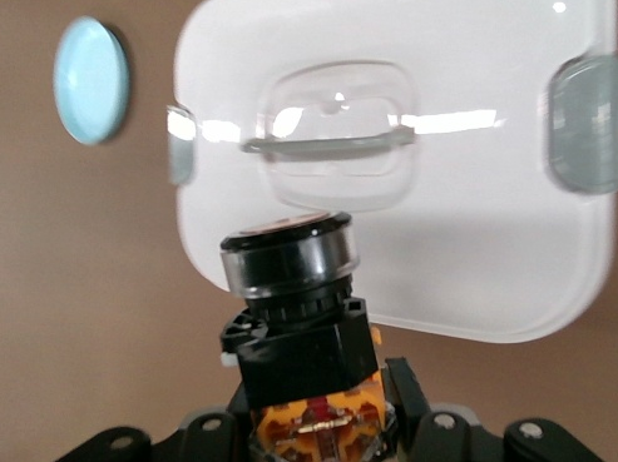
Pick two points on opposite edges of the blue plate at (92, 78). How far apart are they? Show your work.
True span ≈ 18.7 cm
Opposite edges: (91, 18), (91, 144)
Apparent span = 144 - 18 = 126 px
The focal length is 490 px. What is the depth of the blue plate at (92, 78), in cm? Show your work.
Distance = focal length · true span / apparent span = 490 · 18.7 / 126 = 72.7 cm
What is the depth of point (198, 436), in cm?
11.2
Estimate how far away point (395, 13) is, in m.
0.29
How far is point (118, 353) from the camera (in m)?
0.76
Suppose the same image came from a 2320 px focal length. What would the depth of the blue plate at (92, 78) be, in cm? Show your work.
Distance = focal length · true span / apparent span = 2320 · 18.7 / 126 = 344.3 cm
